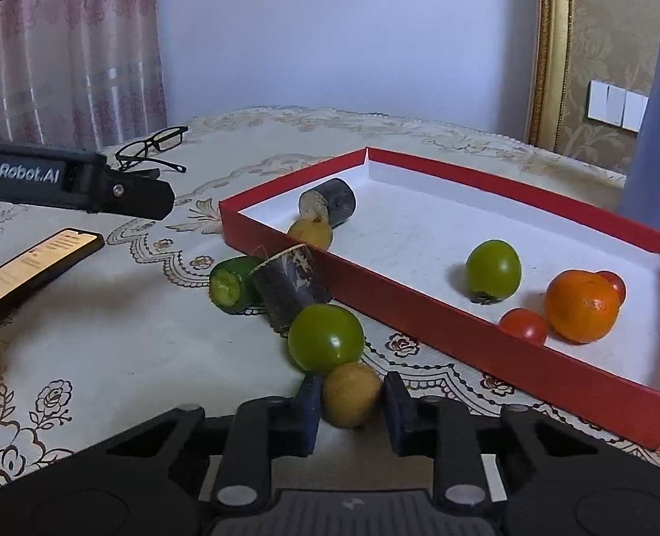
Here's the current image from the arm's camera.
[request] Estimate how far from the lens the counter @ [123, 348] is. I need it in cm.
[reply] 19.8 cm
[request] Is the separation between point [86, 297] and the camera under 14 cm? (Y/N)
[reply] N
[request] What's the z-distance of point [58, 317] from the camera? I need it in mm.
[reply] 220 mm
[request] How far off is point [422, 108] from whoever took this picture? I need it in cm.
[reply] 94.9 cm
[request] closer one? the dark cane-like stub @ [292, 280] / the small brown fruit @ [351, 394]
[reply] The small brown fruit
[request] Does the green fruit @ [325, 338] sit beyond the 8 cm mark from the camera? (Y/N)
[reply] Y
